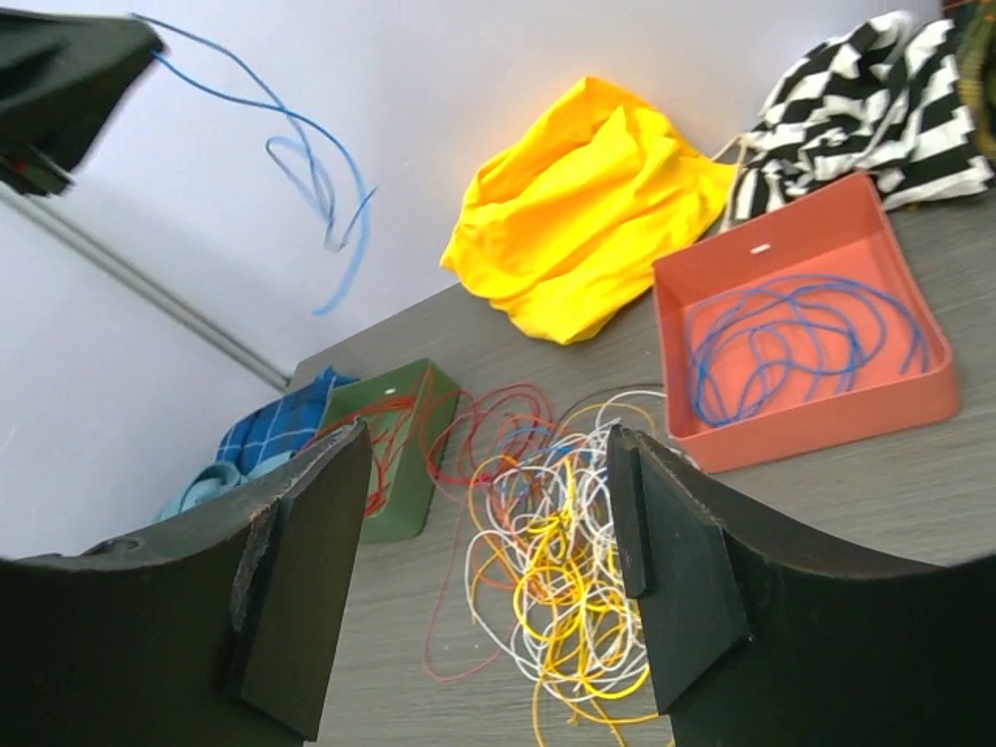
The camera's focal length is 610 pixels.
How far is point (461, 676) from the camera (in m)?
0.510
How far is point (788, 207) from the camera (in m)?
0.502
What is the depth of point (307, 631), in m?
0.105
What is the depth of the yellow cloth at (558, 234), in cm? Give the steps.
Physical size ≈ 27.6 cm
Edge pixels: (492, 303), (668, 122)
Apparent size = √((668 − 492)² + (303 − 122)²) = 252 px
Distance = focal length × physical size ÷ apparent size = 610 × 27.6 ÷ 252 = 66.8 cm
